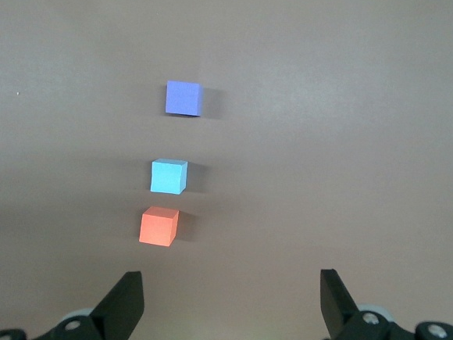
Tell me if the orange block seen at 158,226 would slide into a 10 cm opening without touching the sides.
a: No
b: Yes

b

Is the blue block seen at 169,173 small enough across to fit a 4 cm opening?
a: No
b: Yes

a

